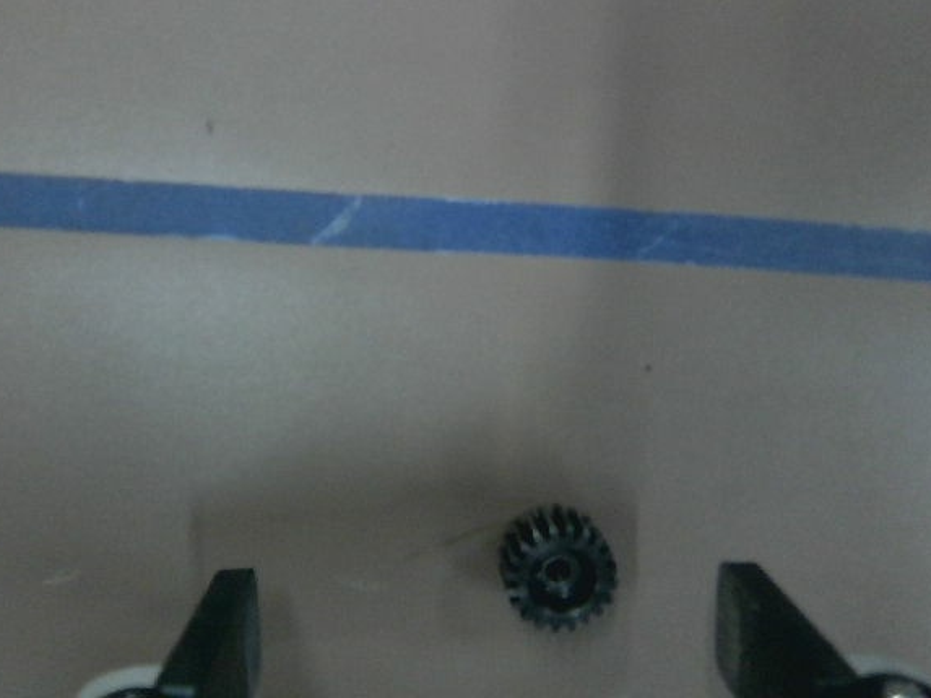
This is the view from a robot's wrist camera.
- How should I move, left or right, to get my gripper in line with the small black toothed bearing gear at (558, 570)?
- Right.
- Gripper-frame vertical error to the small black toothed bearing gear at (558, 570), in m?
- Up 0.008 m.
